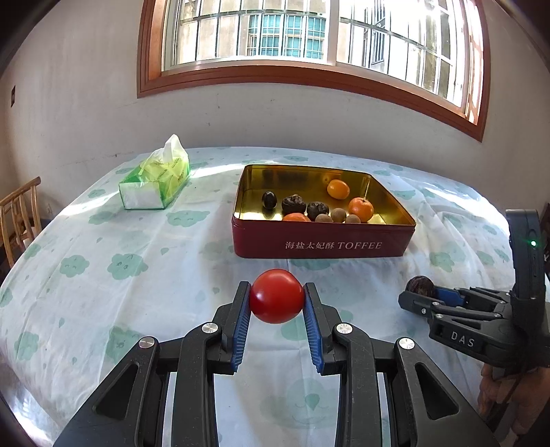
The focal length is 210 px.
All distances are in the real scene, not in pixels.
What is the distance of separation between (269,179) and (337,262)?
20.0cm

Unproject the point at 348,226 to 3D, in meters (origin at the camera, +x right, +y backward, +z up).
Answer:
(0.078, -0.221, 0.008)

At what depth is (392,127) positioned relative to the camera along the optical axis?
632mm

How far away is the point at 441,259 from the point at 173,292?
0.369 m

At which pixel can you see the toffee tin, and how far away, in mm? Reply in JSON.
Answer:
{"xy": [323, 244], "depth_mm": 235}

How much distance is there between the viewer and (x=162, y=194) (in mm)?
304

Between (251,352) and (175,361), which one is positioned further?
(251,352)

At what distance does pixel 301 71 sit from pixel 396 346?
0.758 meters

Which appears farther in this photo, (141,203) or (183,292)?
(141,203)

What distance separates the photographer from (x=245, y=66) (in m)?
0.547

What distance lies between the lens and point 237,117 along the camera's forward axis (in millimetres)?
667

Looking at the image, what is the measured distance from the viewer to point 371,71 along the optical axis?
0.587m

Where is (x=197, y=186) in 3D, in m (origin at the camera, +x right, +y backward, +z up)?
(-0.153, -0.383, 0.089)

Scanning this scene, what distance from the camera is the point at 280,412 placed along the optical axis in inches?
4.44

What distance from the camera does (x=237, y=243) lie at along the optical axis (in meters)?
0.233

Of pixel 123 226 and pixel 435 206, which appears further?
pixel 435 206

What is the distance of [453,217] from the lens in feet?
1.192

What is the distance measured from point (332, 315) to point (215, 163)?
1.580 ft

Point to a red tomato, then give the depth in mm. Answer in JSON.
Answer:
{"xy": [277, 296], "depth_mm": 104}
